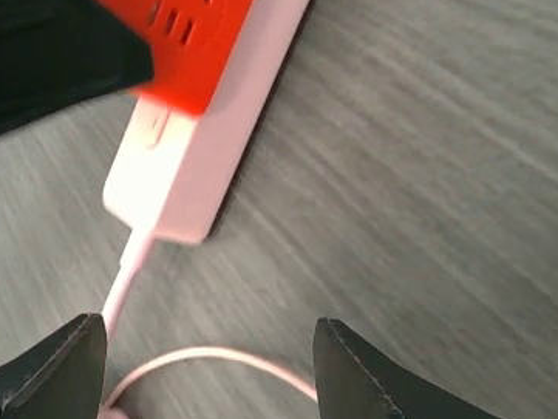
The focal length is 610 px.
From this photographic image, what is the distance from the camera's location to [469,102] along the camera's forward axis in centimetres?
18.1

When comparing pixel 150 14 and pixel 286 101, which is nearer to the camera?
pixel 150 14

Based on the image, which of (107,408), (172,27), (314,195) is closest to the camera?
(172,27)

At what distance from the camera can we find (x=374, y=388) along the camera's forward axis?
0.094m

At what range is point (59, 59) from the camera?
0.509ft

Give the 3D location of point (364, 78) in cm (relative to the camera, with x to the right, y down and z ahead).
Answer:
(2.7, -4.3, 20.6)

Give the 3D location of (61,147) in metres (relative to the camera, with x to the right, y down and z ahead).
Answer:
(-0.118, -0.033, 0.320)

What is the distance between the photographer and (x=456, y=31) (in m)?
0.189

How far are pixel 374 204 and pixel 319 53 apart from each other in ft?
0.206

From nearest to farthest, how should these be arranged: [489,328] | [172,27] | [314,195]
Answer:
[489,328] < [172,27] < [314,195]

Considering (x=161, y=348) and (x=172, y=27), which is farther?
(x=161, y=348)

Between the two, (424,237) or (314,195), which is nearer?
(424,237)

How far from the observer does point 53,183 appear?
0.316 meters

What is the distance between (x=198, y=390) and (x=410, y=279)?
0.300 feet

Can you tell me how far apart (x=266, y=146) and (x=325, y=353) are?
0.111 metres

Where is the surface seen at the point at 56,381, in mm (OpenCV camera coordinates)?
(-38, 29, 99)

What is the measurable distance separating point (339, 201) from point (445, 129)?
0.039 m

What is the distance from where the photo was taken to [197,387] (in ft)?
0.720

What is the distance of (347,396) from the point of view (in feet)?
0.355

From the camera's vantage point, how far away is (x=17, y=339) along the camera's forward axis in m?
0.305

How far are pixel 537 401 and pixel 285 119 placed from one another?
0.405ft

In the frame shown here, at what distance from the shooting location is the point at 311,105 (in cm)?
21.7

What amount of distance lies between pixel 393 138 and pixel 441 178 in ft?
0.071
